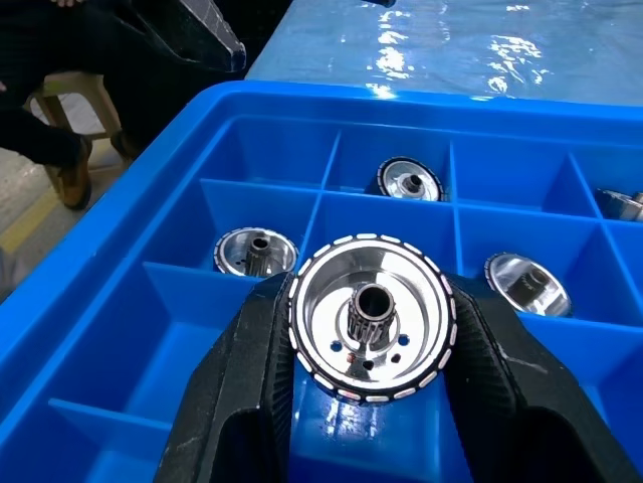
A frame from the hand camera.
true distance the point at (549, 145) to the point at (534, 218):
4.8 cm
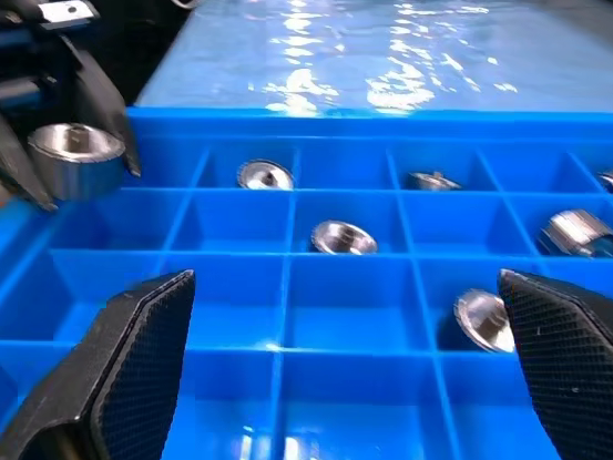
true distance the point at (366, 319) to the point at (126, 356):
14.6 cm
